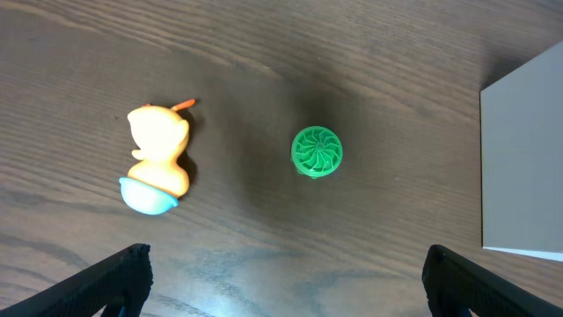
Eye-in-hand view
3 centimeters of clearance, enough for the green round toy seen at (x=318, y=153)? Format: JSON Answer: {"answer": false}
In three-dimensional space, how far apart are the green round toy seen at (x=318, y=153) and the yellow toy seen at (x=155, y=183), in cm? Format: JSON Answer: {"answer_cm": 15.2}
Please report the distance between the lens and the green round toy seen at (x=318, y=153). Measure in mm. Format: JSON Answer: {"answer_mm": 282}
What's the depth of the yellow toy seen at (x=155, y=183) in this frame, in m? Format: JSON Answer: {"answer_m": 0.250}
